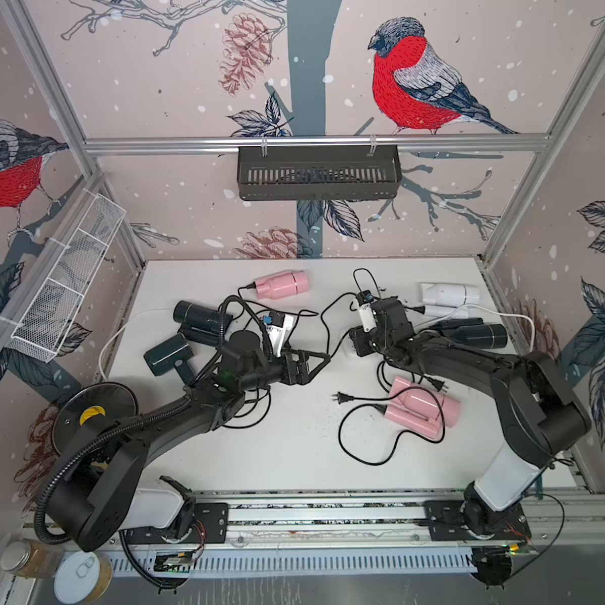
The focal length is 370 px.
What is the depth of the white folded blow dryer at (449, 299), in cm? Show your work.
Real span ≈ 17.0 cm
Edges: (419, 299), (479, 299)
Apparent span = 479 - 419 = 60 px
Depth = focal length · real span / apparent span = 370 · 17.0 / 60 = 104.8 cm
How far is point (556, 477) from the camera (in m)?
0.802
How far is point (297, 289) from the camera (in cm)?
110.0
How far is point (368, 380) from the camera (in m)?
0.949
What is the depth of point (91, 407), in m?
0.767
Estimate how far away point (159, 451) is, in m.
0.505
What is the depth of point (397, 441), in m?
0.821
